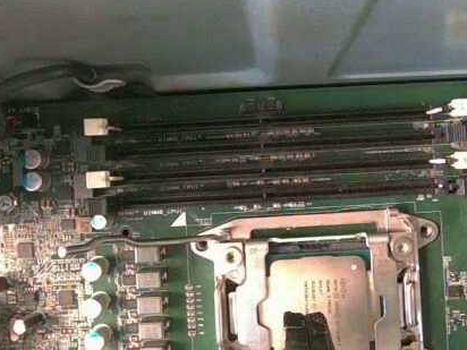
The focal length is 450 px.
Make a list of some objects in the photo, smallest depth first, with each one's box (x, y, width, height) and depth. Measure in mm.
- cylindrical capacitor: [12, 311, 33, 24]; 176 mm
- cylindrical capacitor: [80, 291, 31, 28]; 180 mm
- cylindrical capacitor: [80, 256, 30, 27]; 180 mm
- cylindrical capacitor: [22, 171, 28, 20]; 181 mm
- cylindrical capacitor: [22, 150, 28, 20]; 181 mm
- black RAM slot: [120, 108, 327, 27]; 187 mm

